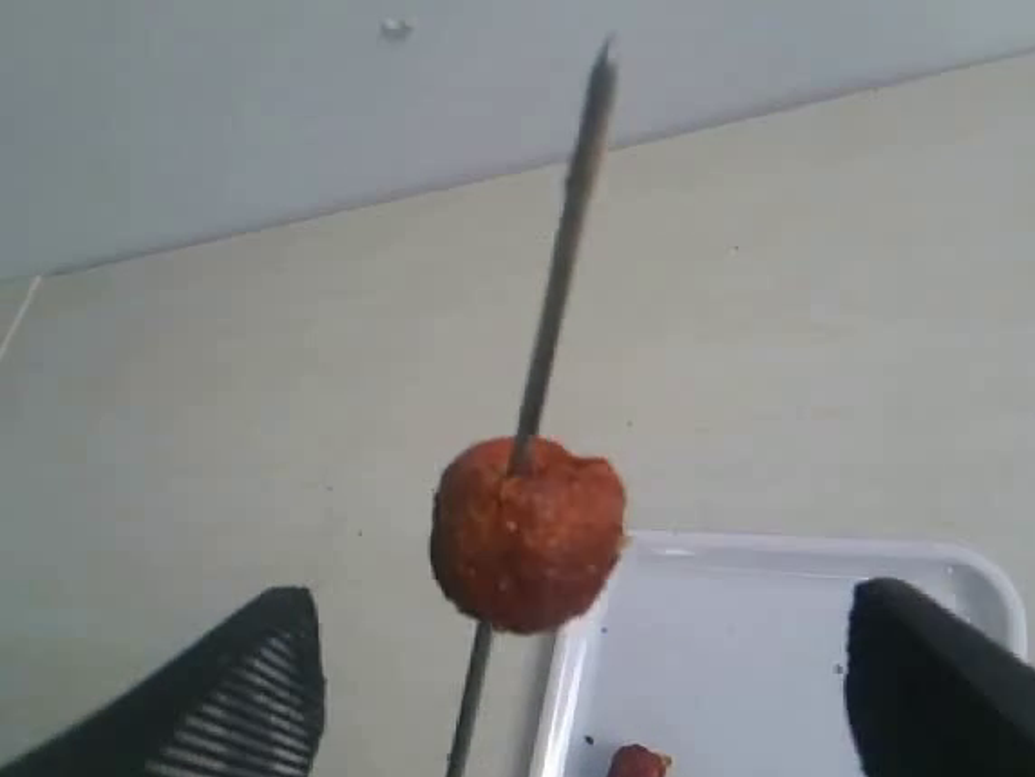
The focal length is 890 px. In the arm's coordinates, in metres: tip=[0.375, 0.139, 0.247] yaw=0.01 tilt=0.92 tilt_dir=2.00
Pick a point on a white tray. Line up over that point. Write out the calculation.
White tray: pixel (706, 660)
Where the gripper would land: (902, 776)
Gap right in the picture ≈ -0.075 m
Gap up in the picture ≈ 0.047 m
Picture right, in the arm's axes = (cos(yaw), sin(yaw)) = (cos(0.01), sin(0.01)) = (1.000, 0.010)
Picture up, in the arm's axes = (-sin(yaw), cos(yaw)) = (-0.010, 1.000)
Move = gap right × picture right + gap up × picture up = -0.075 × (1.000, 0.010) + 0.047 × (-0.010, 1.000) = (-0.075, 0.046) m
Goal = tip + move = (0.375, 0.139) + (-0.075, 0.046) = (0.300, 0.185) m
Distance to move = √((-0.075)² + 0.046²) = 0.088 m
Lined up already (within 0.02 m)? 0.088 ≥ 0.02, so no
